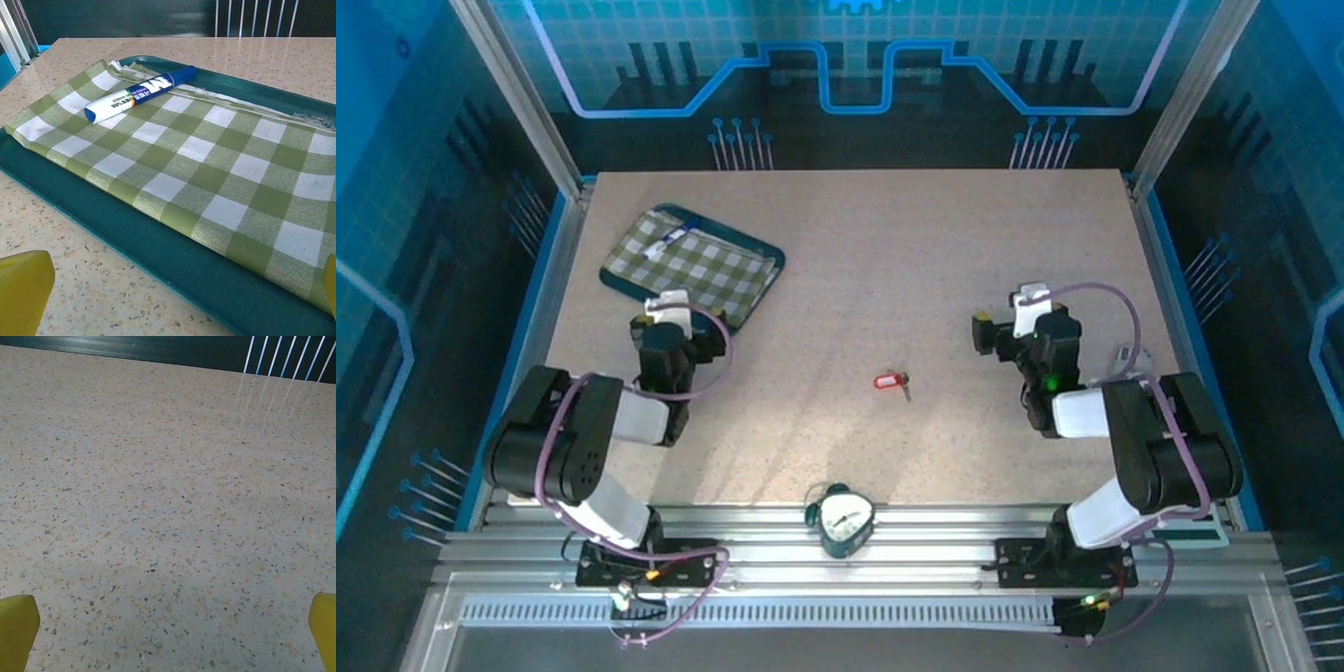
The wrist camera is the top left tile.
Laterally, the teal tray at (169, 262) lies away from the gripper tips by 0.010m to the left.
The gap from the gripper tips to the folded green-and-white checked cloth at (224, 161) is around 0.135m.
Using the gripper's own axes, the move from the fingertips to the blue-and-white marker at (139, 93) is 0.048m to the left, 0.015m up and 0.207m forward.
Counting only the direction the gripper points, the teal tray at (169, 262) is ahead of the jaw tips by 0.052m.
